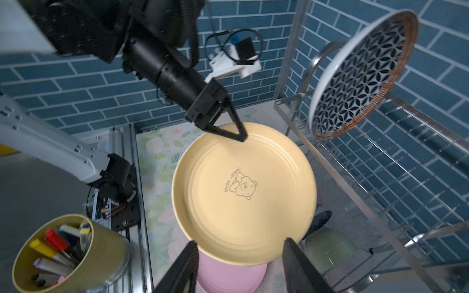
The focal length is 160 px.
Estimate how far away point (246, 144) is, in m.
0.277
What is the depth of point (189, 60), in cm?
21.3
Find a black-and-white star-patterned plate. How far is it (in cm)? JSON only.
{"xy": [357, 79], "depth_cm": 31.6}
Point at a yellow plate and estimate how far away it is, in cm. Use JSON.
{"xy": [243, 194], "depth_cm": 24.5}
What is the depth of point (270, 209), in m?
0.234
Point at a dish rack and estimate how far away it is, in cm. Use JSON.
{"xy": [365, 160], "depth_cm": 59.9}
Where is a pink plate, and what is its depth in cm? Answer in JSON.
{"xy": [220, 277], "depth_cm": 40.8}
